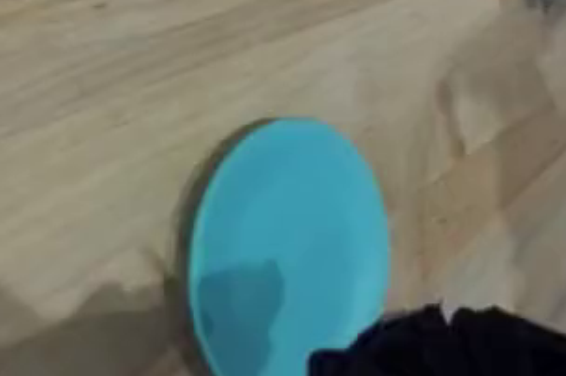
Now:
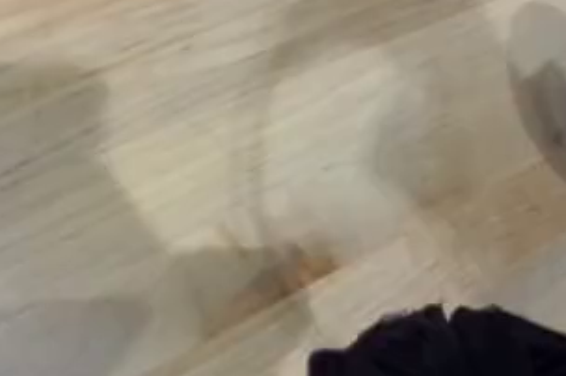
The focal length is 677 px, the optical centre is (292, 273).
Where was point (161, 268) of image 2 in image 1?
[71, 310]
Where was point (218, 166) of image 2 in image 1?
[142, 168]
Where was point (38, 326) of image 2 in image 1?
out of view
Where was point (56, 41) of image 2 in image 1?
out of view
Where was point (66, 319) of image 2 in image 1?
out of view
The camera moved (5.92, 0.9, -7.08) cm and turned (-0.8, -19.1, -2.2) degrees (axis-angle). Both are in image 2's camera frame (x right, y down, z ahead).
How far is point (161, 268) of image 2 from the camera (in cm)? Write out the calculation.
Match in image 1: (71, 310)
Lens distortion: small
With the camera's turn undone = (71, 310) rotated by (0.8, 19.1, 2.2) degrees = (303, 295)
Parallax in x = 303 − 161 = 142 px
Pixels from centre = 303 − 292 = 11 px
Depth = (focal length × move right − pixels from centre × move ahead) / parallax = (677 × 5.92 − 11 × (-7.08)) / 142 = (4007.84 − (-77.88)) / 142 = 4085.72 / 142 = 28.8 cm
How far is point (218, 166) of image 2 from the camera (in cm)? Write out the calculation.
Match in image 1: (142, 168)
Lens distortion: small
With the camera's turn undone = (142, 168) rotated by (0.8, 19.1, 2.2) degrees = (375, 159)
Parallax in x = 375 − 218 = 157 px
Pixels from centre = 375 − 292 = 83 px
Depth = (focal length × move right − pixels from centre × move ahead) / parallax = (677 × 5.92 − 83 × (-7.08)) / 157 = (4007.84 − (-587.64)) / 157 = 4595.48 / 157 = 29.3 cm
